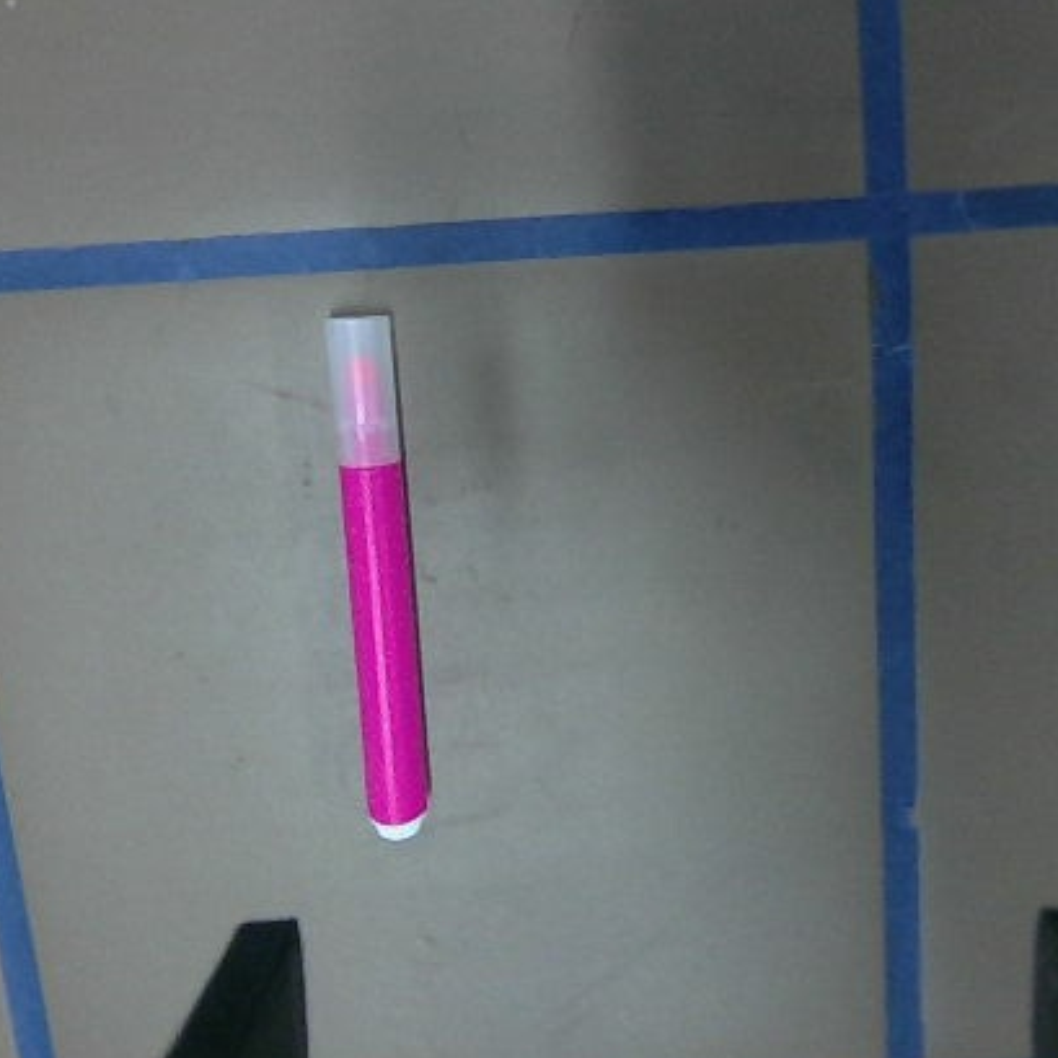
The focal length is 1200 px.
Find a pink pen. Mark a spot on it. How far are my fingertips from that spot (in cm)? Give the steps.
Where the fingertips would meet: pixel (661, 942), depth ≈ 16.0 cm
Pink pen: pixel (384, 580), depth ≈ 29.7 cm
Forward = object depth - fingertip depth = 29.7 - 16.0 = 13.7 cm
Right of the fingertips ≈ -5.8 cm
Down from the fingertips ≈ -4.0 cm
Straight-line distance = √(forward² + right² + down²) = √(13.7² + (-5.8)² + (-4.0)²) = 15.4 cm
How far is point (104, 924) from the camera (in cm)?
32.6
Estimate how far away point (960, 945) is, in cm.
33.1
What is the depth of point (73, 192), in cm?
28.4
